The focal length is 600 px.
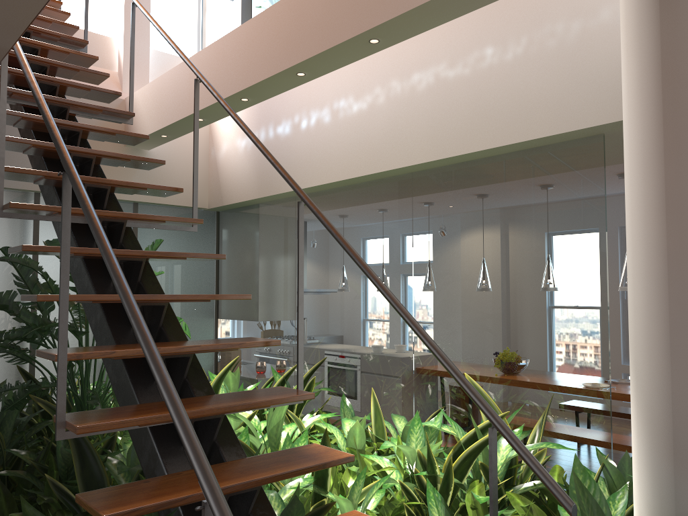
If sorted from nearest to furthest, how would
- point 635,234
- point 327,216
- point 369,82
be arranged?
1. point 635,234
2. point 369,82
3. point 327,216

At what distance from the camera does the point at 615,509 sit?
78.9 inches

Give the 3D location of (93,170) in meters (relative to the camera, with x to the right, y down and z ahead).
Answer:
(-1.20, -0.42, 2.86)

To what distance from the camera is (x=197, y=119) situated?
2.75 metres

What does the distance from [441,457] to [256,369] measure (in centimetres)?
223

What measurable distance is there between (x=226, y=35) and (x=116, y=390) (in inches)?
96.6

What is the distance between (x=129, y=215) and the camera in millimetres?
2426

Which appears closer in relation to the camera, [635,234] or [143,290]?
[635,234]

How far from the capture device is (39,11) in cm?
159

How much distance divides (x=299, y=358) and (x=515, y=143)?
1.63m

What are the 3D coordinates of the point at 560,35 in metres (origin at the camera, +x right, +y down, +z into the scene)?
(1.02, -1.05, 2.81)

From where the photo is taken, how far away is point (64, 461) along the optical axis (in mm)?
2610

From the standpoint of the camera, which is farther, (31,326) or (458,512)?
(31,326)

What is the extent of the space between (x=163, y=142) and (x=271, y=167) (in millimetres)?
901

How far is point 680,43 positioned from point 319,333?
3093 millimetres

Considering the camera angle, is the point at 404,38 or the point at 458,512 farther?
the point at 404,38

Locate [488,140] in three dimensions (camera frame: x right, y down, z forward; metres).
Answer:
(0.75, -0.61, 3.09)

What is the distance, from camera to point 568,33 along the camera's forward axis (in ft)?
9.11

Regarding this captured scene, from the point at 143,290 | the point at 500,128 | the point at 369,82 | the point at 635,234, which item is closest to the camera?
the point at 635,234

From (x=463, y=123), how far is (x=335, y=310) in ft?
5.30

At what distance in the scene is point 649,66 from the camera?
1705 millimetres

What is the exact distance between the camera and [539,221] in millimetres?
3019

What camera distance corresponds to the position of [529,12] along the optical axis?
2938 millimetres
